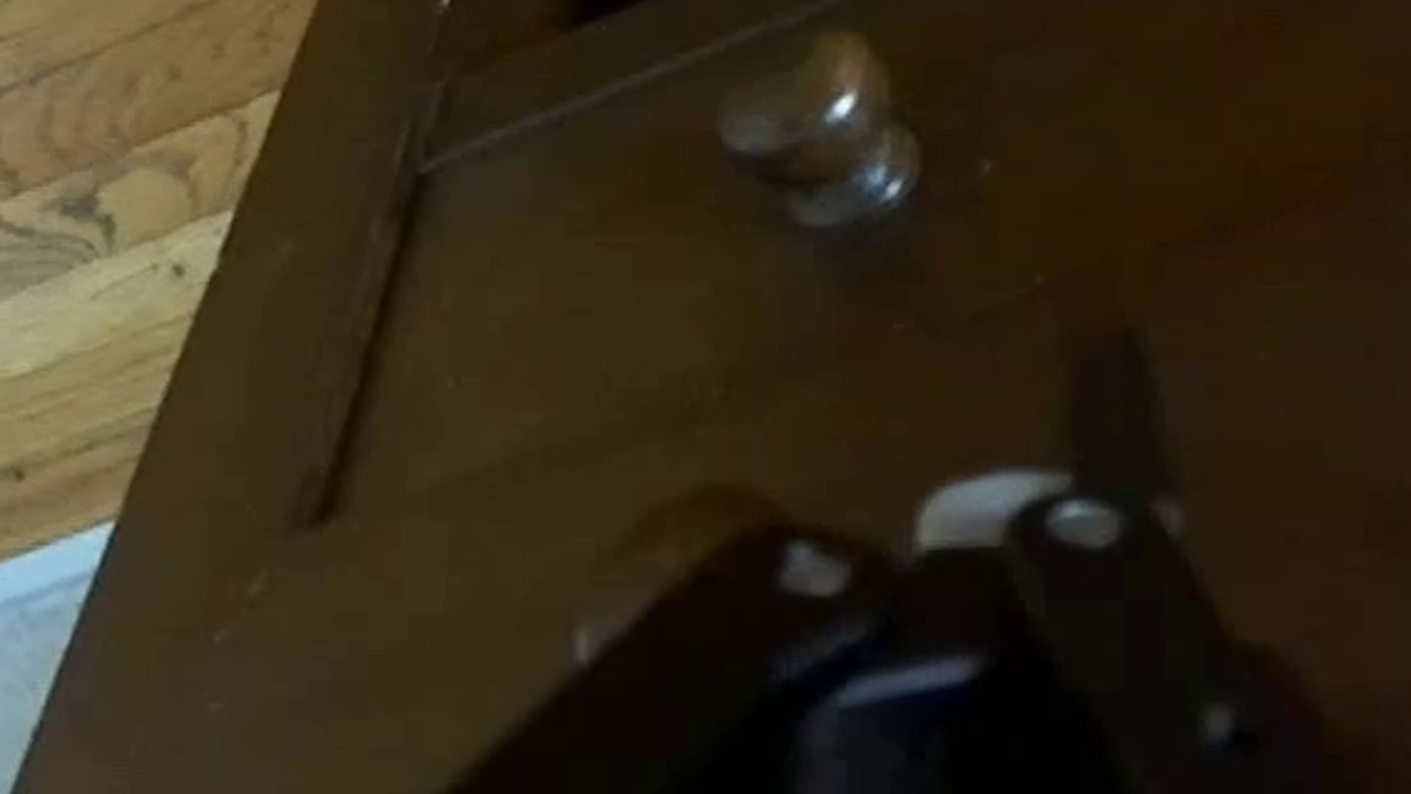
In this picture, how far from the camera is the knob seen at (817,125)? Its depth is about 262 mm.
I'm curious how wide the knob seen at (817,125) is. roughly 22 mm
